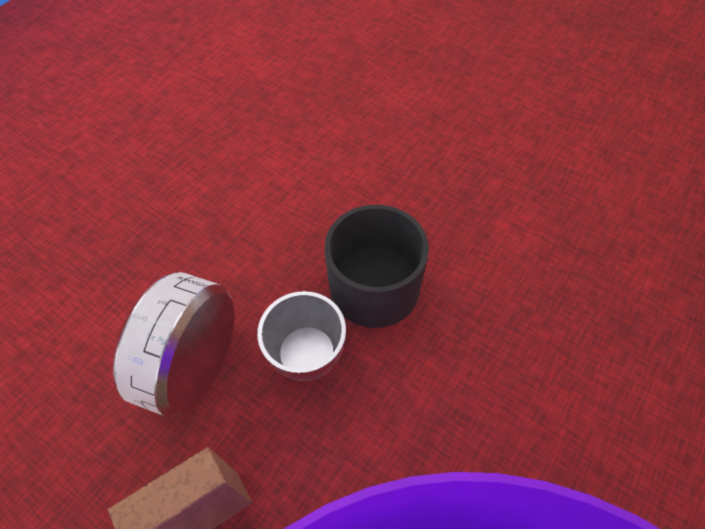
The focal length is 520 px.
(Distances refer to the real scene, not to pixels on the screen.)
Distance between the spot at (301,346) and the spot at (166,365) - 0.10 meters
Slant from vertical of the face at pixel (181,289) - 61 deg
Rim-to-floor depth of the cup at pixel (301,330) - 0.04 meters
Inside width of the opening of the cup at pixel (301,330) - 0.05 meters
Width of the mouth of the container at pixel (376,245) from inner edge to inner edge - 0.06 meters
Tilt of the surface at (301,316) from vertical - 16 deg
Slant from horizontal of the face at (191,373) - 90 deg
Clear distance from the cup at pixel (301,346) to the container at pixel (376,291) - 0.01 meters
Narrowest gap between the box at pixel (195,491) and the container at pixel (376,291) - 0.12 meters
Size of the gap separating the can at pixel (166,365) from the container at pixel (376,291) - 0.07 meters
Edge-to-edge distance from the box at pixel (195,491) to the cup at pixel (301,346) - 0.06 meters
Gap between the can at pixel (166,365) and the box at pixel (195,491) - 0.04 meters
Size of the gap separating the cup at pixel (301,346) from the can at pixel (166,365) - 0.02 meters
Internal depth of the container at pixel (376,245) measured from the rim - 0.05 meters
